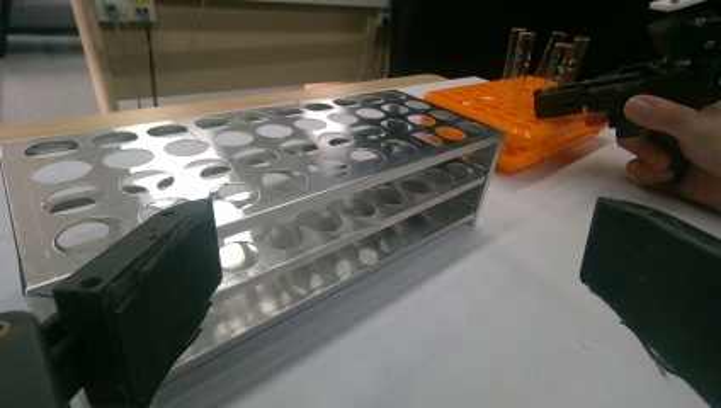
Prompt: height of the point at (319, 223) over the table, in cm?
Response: Approx. 5.6 cm.

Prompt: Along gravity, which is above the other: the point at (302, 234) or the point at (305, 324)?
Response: The point at (302, 234).

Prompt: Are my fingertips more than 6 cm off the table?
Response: Yes.

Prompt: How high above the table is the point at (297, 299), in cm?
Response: Approx. 1.5 cm.

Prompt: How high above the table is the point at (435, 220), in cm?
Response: Approx. 2.0 cm.

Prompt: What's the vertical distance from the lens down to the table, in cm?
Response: Approx. 14.9 cm.

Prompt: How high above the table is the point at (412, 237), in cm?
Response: Approx. 1.7 cm.

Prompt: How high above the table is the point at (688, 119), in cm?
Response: Approx. 8.0 cm.

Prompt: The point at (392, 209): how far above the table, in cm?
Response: Approx. 4.8 cm.

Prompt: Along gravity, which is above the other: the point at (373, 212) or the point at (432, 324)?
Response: The point at (373, 212).

